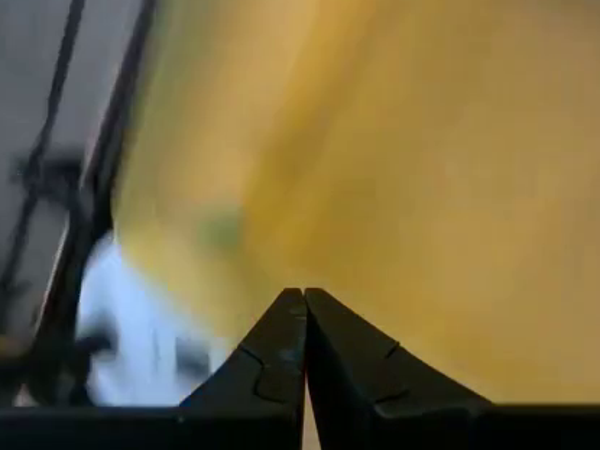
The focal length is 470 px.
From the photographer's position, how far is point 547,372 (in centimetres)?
16.9

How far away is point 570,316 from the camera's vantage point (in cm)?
16.3

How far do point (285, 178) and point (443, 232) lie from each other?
0.234ft

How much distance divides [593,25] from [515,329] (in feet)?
0.332

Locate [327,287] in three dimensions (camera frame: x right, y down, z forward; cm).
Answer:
(1.2, 2.7, 20.8)

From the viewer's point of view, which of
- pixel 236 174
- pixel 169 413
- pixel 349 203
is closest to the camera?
pixel 169 413

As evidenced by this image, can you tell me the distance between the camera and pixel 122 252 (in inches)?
9.25

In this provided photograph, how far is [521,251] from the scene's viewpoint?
0.168 m

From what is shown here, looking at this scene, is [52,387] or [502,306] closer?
[502,306]

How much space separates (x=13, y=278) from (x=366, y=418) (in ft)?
7.735

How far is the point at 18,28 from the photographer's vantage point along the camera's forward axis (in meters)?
1.732

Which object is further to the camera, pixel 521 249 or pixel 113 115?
pixel 113 115

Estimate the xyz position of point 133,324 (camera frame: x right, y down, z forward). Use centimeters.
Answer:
(-8.7, 5.2, 23.8)

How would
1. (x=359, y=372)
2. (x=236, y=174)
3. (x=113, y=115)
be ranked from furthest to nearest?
(x=113, y=115) → (x=236, y=174) → (x=359, y=372)

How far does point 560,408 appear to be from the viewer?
3.7 centimetres

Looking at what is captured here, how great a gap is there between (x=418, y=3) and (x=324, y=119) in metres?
0.054

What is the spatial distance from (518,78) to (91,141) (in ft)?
0.706

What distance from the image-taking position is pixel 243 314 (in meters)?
0.213

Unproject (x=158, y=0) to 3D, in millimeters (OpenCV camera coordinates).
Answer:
(-69, -108, 222)

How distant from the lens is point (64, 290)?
0.935 feet

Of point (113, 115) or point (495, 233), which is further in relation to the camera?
point (113, 115)

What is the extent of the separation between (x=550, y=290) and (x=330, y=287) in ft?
0.275

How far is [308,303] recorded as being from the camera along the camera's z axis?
0.316 ft
